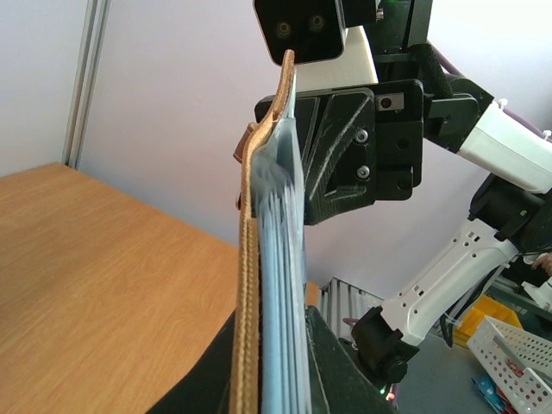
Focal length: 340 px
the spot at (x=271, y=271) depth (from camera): 2.7 inches
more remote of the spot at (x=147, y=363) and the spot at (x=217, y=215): the spot at (x=217, y=215)
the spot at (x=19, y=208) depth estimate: 24.5 inches
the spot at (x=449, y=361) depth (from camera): 28.7 inches
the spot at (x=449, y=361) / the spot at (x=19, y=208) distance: 36.5 inches
